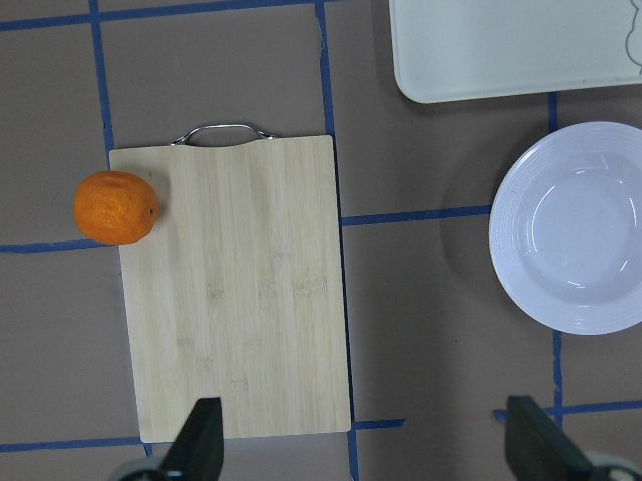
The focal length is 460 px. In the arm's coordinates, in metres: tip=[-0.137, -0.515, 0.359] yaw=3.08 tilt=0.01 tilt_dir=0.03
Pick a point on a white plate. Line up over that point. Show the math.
White plate: pixel (565, 227)
Going straight down, the gripper lands at: (339, 259)
Gap right in the picture ≈ 0.249 m
Gap up in the picture ≈ 0.032 m
Picture right, in the arm's axes = (cos(yaw), sin(yaw)) = (cos(3.08), sin(3.08)) = (-0.998, 0.062)
Picture up, in the arm's axes = (-sin(yaw), cos(yaw)) = (-0.062, -0.998)
Move = gap right * picture right + gap up * picture up = 0.249 * (-0.998, 0.062) + 0.032 * (-0.062, -0.998) = (-0.250, -0.016) m
Target = tip + move = (-0.137, -0.515) + (-0.250, -0.016) = (-0.387, -0.531) m
Distance to move = sqrt((-0.250)^2 + (-0.016)^2) = 0.251 m
Lined up already (within 0.02 m)? 0.251 >= 0.02, so no
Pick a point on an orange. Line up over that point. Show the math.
Orange: pixel (116, 204)
Going straight down, the gripper lands at: (339, 259)
Gap right in the picture ≈ -0.209 m
Gap up in the picture ≈ 0.066 m
Picture right, in the arm's axes = (cos(yaw), sin(yaw)) = (cos(3.08), sin(3.08)) = (-0.998, 0.062)
Picture up, in the arm's axes = (-sin(yaw), cos(yaw)) = (-0.062, -0.998)
Move = gap right * picture right + gap up * picture up = -0.209 * (-0.998, 0.062) + 0.066 * (-0.062, -0.998) = (0.204, -0.079) m
Target = tip + move = (-0.137, -0.515) + (0.204, -0.079) = (0.067, -0.594) m
Distance to move = sqrt(0.204^2 + (-0.079)^2) = 0.219 m
Lined up already (within 0.02 m)? 0.219 >= 0.02, so no
